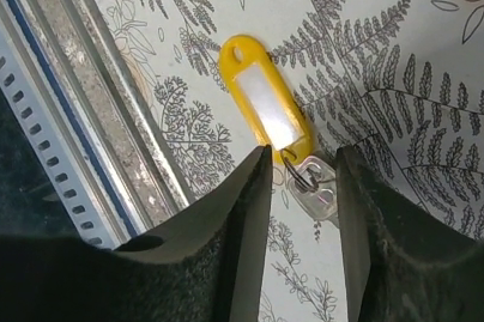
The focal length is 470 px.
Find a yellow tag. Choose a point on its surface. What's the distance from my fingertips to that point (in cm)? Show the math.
Where the fingertips would meet: at (305, 155), depth ≈ 14.9 cm
Yellow tag: at (253, 81), depth ≈ 16.1 cm
Forward = object depth - fingertip depth = 16.1 - 14.9 = 1.2 cm
Right of the fingertips ≈ -1.8 cm
Down from the fingertips ≈ -2.3 cm
Straight-line distance = sqrt(forward^2 + right^2 + down^2) = sqrt(1.2^2 + (-1.8)^2 + (-2.3)^2) = 3.2 cm
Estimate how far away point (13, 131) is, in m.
0.302
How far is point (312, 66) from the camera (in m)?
0.147
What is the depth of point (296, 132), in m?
0.157
